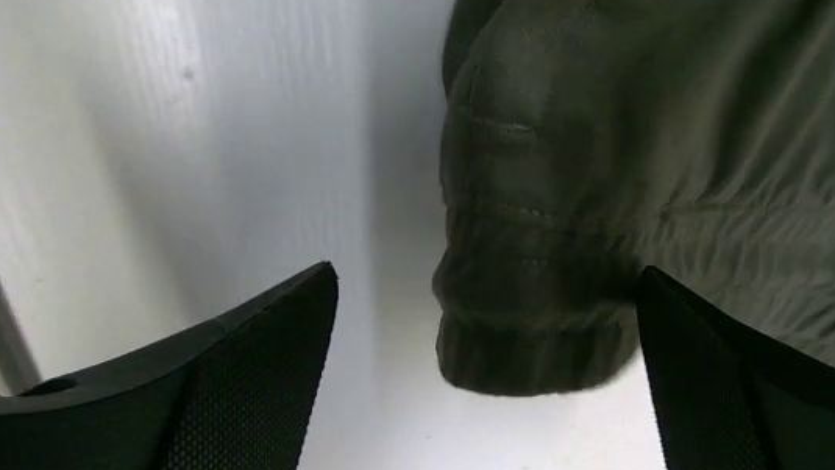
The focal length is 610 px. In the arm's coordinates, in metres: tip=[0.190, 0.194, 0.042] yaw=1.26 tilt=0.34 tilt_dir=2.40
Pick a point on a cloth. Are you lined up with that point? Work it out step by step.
Cloth: at (718, 63)
Spot straight below the gripper: (484, 281)
Error right in the image: about 0.060 m
Error up in the image: about 0.046 m
Image right, in the arm's axes = (cos(yaw), sin(yaw)) = (cos(1.26), sin(1.26)) = (0.306, 0.952)
Image up, in the arm's axes = (-sin(yaw), cos(yaw)) = (-0.952, 0.306)
Move = error right * image right + error up * image up = 0.060 * (0.306, 0.952) + 0.046 * (-0.952, 0.306) = (-0.025, 0.071) m
New position = tip + move = (0.190, 0.194) + (-0.025, 0.071) = (0.165, 0.265) m
Length of the move = sqrt((-0.025)^2 + 0.071^2) = 0.075 m
Lined up (within 0.02 m)? 0.075 >= 0.02, so no
